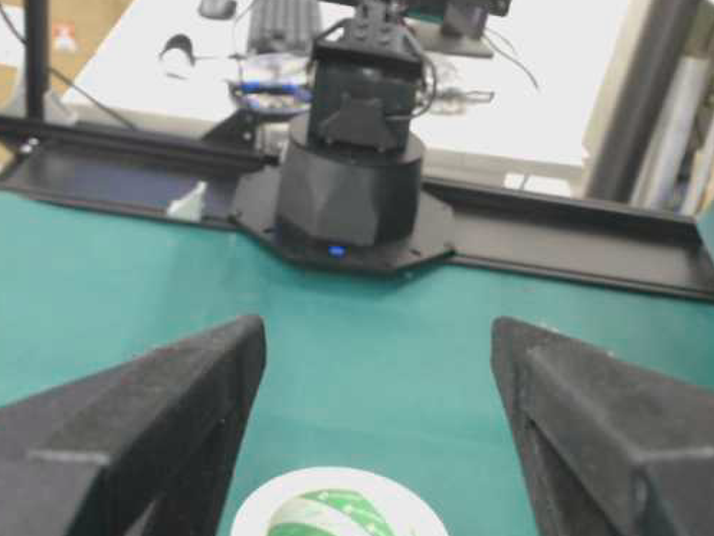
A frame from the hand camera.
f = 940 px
The spot at pixel (334, 497) is how far from the camera? Tell me briefly. The depth is 47.7 cm.
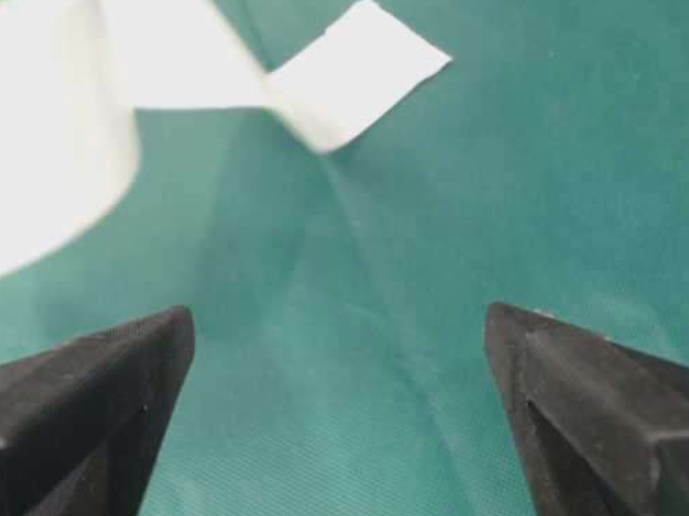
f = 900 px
The spot at pixel (554, 68) is how far from the camera? Tell me briefly. The depth is 35.8 cm.
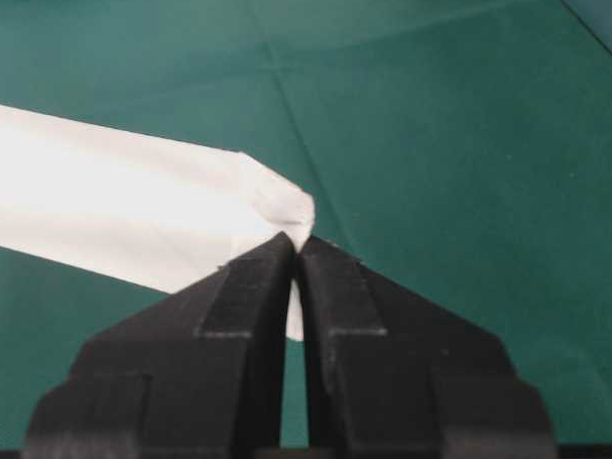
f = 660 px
The spot at pixel (328, 152) is how far from the camera? Tell me briefly. The depth is 37.2 cm.
